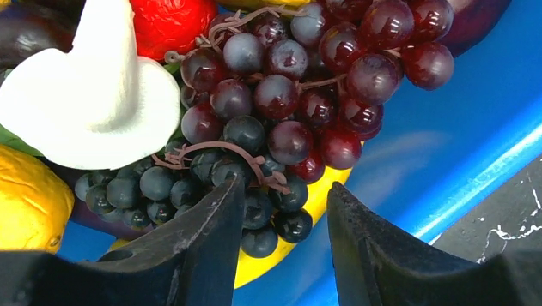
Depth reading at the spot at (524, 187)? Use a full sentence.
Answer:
From where the picture was taken, the spot at (524, 187) is about 26.4 cm away.
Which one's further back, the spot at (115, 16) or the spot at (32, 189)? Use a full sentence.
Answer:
Out of the spot at (115, 16) and the spot at (32, 189), the one further from the camera is the spot at (32, 189).
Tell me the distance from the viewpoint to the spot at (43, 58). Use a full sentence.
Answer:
The spot at (43, 58) has a depth from the camera of 16.4 cm.
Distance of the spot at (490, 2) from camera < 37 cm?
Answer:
Yes.
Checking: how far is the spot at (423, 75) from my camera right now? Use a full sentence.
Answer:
The camera's distance to the spot at (423, 75) comes out to 15.2 cm.
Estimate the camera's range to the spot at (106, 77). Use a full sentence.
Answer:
The camera depth at the spot at (106, 77) is 15.8 cm.
